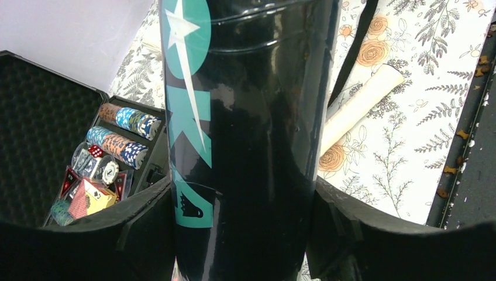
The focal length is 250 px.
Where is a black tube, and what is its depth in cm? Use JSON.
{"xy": [247, 49], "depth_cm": 6.9}
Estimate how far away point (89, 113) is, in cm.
52.3
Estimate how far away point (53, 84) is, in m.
0.49
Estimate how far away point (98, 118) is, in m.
0.51
